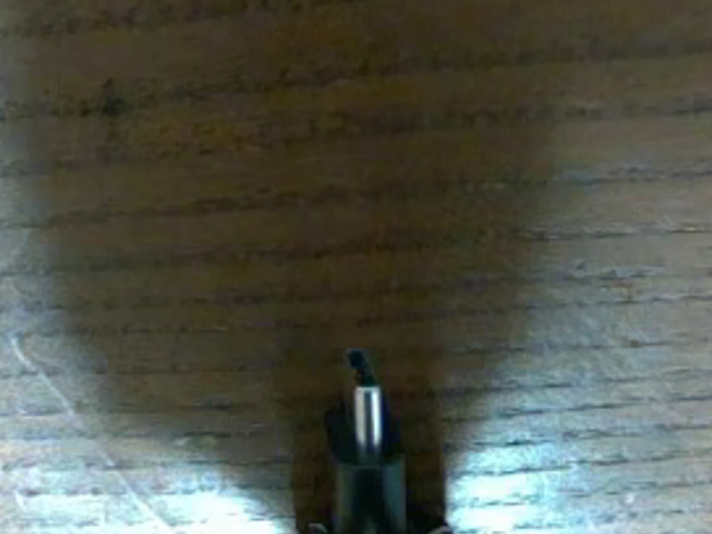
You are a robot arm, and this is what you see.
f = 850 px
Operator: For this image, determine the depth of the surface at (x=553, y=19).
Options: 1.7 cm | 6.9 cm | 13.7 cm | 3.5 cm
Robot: 6.9 cm
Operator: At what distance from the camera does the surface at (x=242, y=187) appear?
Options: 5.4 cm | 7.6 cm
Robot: 7.6 cm
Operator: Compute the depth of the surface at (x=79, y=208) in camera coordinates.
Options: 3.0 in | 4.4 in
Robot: 3.0 in
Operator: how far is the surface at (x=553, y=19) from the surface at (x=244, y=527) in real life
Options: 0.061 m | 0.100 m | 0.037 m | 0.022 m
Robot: 0.061 m
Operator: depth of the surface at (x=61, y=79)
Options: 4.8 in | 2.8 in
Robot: 2.8 in
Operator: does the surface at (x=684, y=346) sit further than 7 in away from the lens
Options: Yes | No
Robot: No
